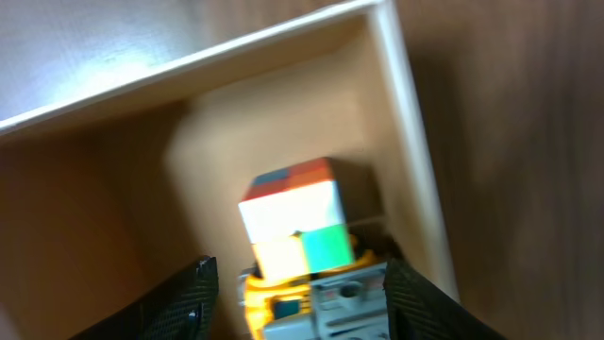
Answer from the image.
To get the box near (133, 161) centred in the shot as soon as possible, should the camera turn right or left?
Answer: left
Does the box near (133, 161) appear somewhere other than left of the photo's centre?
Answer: no
